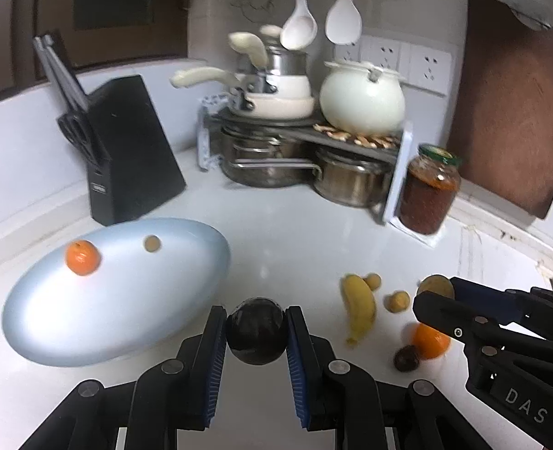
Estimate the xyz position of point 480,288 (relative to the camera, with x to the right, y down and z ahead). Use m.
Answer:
(0.127, 0.036, 0.137)

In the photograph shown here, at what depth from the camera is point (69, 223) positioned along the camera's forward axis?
15.74 inches

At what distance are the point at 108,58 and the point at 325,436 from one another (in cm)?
66.3

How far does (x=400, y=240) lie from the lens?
44.0cm

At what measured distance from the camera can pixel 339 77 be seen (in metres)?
0.426

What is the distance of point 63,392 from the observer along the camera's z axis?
17.3 cm

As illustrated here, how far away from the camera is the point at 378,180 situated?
490mm

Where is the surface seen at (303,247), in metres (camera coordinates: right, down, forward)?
(0.039, 0.031, 0.402)

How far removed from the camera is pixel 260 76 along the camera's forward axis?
1.493ft

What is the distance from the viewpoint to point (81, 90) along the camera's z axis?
10.42 inches

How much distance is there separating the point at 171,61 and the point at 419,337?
25.50 inches

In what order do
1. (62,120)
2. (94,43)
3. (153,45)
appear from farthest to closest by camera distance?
1. (153,45)
2. (94,43)
3. (62,120)

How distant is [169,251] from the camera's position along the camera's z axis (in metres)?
0.360

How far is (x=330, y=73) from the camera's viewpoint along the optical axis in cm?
44.6

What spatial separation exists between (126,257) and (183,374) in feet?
1.071

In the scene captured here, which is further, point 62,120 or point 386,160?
point 386,160

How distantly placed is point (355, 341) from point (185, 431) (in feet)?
0.603

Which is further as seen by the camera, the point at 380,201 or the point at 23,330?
the point at 380,201

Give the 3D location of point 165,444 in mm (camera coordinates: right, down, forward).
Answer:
(-23, 46, 42)

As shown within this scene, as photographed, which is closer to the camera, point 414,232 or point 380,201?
point 414,232

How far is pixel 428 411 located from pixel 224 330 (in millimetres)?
79

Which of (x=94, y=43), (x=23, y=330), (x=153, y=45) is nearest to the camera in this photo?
(x=23, y=330)

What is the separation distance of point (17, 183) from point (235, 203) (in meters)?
0.389
